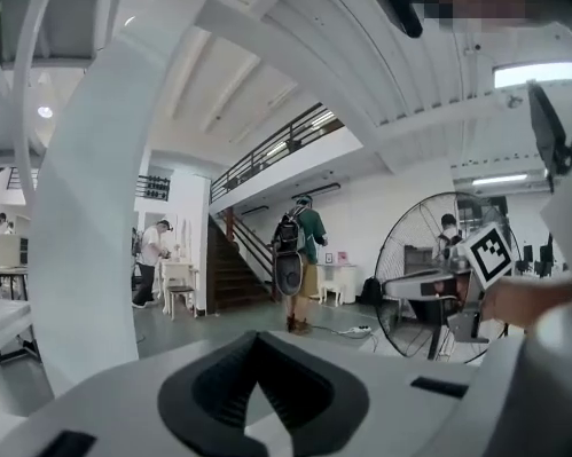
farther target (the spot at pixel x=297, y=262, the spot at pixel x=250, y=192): the spot at pixel x=250, y=192
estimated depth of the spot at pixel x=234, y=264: 3.9m
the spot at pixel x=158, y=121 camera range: 4.7m
